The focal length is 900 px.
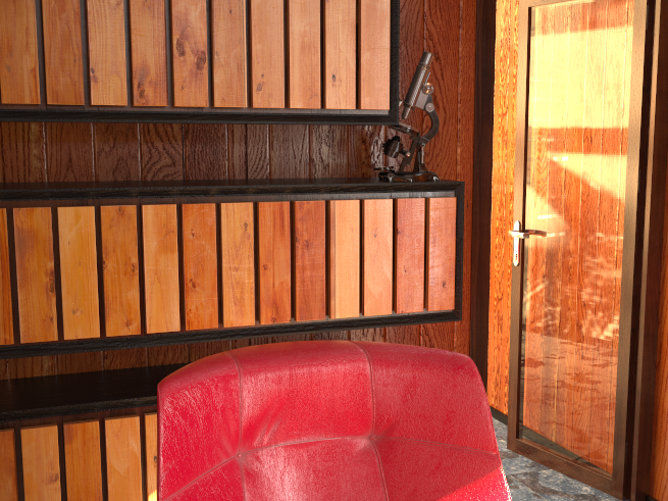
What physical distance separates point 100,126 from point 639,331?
6.32ft

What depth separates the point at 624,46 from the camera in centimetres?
313

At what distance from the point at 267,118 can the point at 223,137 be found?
0.30 m

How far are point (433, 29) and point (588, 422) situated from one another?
1633 mm

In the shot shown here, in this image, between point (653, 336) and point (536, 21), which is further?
point (536, 21)

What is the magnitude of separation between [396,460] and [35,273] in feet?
3.28

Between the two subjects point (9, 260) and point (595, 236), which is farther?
point (595, 236)

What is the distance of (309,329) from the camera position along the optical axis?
93.4 inches

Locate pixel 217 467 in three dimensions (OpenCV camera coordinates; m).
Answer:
(-0.19, 0.35, 1.46)

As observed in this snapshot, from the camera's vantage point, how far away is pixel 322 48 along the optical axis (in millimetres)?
2299

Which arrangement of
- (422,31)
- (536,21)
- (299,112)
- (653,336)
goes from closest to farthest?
(299,112) → (422,31) → (653,336) → (536,21)

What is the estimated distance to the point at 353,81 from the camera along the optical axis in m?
2.31

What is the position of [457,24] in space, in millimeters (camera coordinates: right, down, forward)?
(373, -680, 2730)

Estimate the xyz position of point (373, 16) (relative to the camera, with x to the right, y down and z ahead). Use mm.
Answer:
(102, -591, 2304)

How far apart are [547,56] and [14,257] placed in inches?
86.5

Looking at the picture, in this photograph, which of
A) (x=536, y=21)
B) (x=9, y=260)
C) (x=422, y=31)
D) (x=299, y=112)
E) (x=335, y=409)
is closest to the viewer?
(x=335, y=409)

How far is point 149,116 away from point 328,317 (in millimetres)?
680

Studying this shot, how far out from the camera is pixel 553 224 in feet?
11.5

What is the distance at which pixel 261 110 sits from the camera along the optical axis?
2.27 meters

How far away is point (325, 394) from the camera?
158cm

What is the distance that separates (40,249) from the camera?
2.11 m

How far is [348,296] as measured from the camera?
2.37 m

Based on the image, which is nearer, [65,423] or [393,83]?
[65,423]
